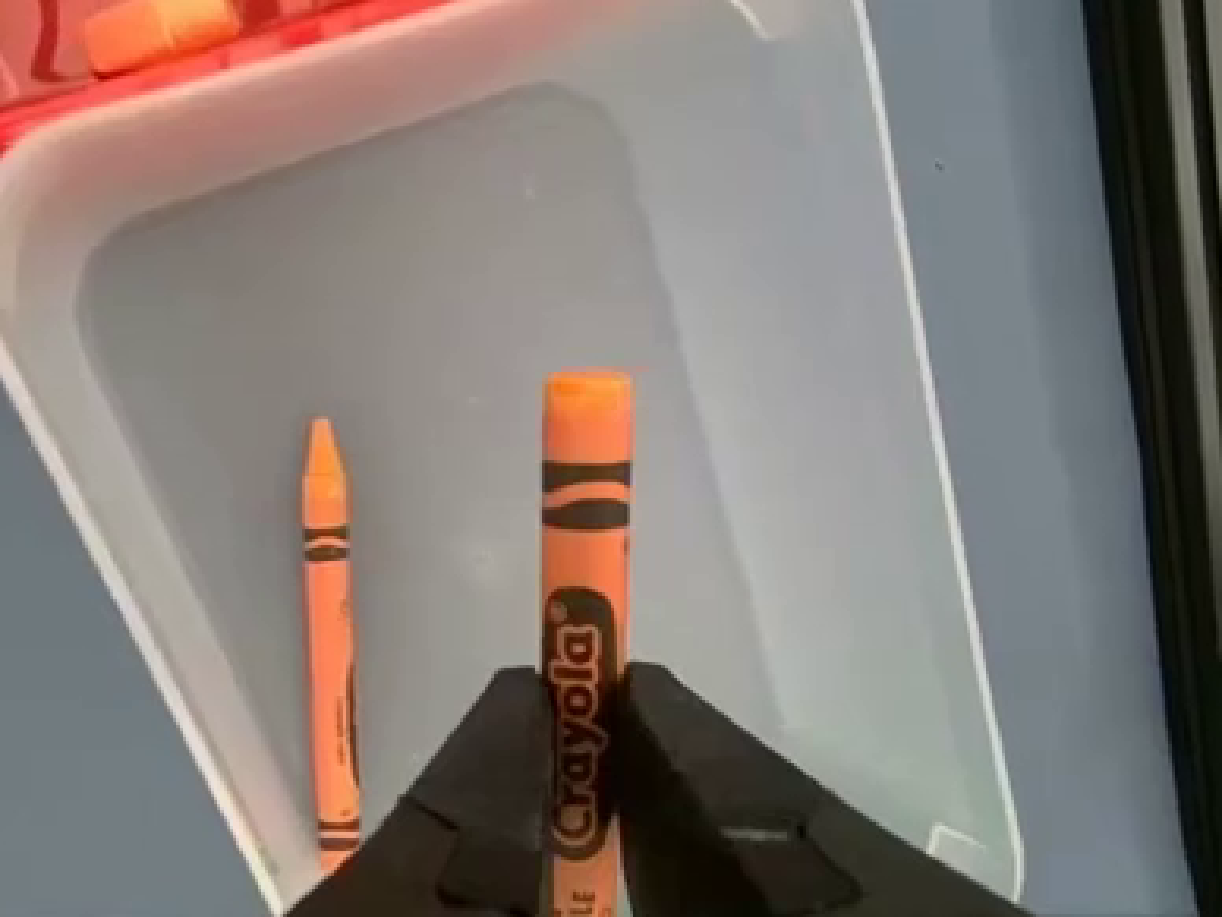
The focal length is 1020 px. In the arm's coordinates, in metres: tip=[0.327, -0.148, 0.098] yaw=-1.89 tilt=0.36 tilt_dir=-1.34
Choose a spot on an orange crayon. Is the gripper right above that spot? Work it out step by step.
Orange crayon: pixel (584, 530)
Going straight down, the gripper lands at: (385, 568)
Error right in the picture ≈ -0.004 m
Error up in the picture ≈ 0.023 m
Picture right, in the arm's axes = (cos(yaw), sin(yaw)) = (cos(-1.89), sin(-1.89)) = (-0.314, -0.949)
Picture up, in the arm's axes = (-sin(yaw), cos(yaw)) = (0.949, -0.314)
Move = error right × picture right + error up × picture up = -0.004 × (-0.314, -0.949) + 0.023 × (0.949, -0.314) = (0.023, -0.003) m
New position = tip + move = (0.327, -0.148) + (0.023, -0.003) = (0.350, -0.151) m
Length of the move = √(0.023² + (-0.003)²) = 0.023 m
Lined up (within 0.02 m)? 0.023 ≥ 0.02, so no
